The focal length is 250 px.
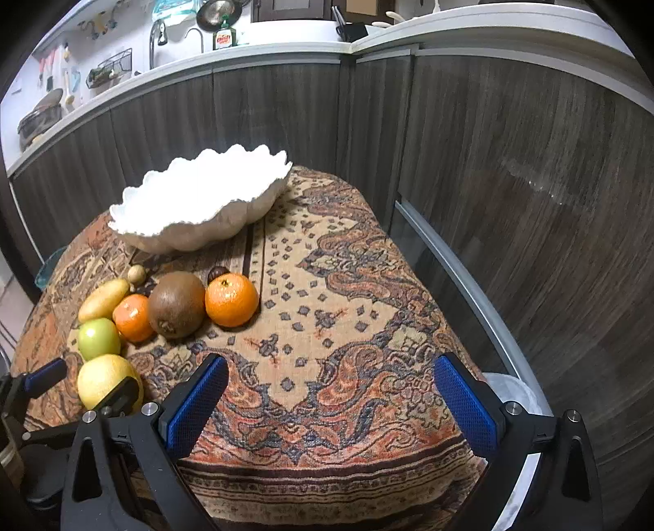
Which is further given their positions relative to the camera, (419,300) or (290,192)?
(290,192)

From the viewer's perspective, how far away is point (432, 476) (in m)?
0.12

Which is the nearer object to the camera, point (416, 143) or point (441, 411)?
point (441, 411)

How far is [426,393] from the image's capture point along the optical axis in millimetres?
166

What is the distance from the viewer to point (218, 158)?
0.41 meters

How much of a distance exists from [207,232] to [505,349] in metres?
0.39

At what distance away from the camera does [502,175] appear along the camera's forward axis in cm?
23.6

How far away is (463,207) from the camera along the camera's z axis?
32.6 centimetres

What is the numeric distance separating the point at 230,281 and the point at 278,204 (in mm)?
207

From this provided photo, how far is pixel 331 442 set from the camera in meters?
0.14

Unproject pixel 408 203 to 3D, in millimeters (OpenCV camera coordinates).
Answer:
(166, -167, 506)

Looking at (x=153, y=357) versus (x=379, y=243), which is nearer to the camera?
(x=153, y=357)

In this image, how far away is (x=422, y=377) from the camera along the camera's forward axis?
0.18m

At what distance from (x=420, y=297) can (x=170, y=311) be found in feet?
0.74

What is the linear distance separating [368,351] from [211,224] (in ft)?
0.65

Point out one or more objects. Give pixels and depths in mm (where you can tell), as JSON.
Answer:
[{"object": "metal rail", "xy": [449, 261], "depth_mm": 383}, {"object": "patterned cloth", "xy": [347, 326], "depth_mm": 211}, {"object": "citrus", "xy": [104, 382]}]

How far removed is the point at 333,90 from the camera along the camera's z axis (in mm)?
645

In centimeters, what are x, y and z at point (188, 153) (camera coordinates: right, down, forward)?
(-48.5, -43.5, 68.0)
